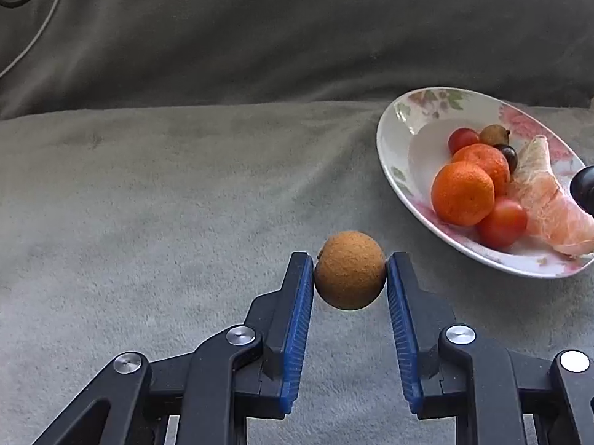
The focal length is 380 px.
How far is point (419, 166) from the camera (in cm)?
25.4
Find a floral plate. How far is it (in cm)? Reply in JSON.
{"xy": [417, 125], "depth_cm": 27.1}
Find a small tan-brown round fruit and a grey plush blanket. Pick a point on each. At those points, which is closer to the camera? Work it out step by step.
Small tan-brown round fruit: pixel (349, 275), depth ≈ 11.4 cm
Grey plush blanket: pixel (31, 250), depth ≈ 14.6 cm
Depths: 11.4 < 14.6
Closer to the camera: small tan-brown round fruit
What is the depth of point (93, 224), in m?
0.17
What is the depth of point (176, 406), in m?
0.06
